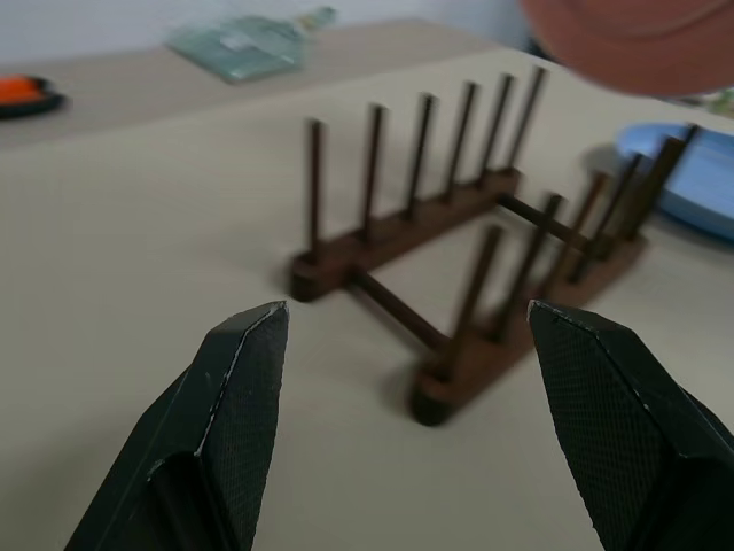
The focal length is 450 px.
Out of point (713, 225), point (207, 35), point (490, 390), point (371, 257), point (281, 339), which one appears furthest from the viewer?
point (207, 35)

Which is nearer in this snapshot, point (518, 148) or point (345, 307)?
point (345, 307)

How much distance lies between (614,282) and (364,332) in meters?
0.17

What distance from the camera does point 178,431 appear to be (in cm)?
6.1

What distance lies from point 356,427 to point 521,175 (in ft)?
0.82

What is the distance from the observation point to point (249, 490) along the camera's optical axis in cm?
7.4

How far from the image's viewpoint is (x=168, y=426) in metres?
0.06

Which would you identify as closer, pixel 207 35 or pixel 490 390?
pixel 490 390

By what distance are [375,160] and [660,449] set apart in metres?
0.20

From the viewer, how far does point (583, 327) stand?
81mm

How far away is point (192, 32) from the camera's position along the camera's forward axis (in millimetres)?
548

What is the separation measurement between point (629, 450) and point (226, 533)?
6.0 cm

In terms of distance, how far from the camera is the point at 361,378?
0.21 meters

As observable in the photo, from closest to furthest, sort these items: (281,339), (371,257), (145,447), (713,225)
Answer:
(145,447) → (281,339) → (371,257) → (713,225)

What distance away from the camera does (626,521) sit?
67mm

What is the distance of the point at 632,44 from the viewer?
0.23 m

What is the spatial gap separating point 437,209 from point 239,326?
239 mm

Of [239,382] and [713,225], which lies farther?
[713,225]

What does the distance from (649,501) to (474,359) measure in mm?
139

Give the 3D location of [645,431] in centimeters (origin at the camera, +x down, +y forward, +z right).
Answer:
(2.1, 6.3, 3.9)

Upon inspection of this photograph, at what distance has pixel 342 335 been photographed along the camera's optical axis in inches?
9.06

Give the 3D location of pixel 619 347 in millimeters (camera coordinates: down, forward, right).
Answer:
(11, 74, 41)

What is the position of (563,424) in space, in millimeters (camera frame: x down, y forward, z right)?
(28, 89, 39)
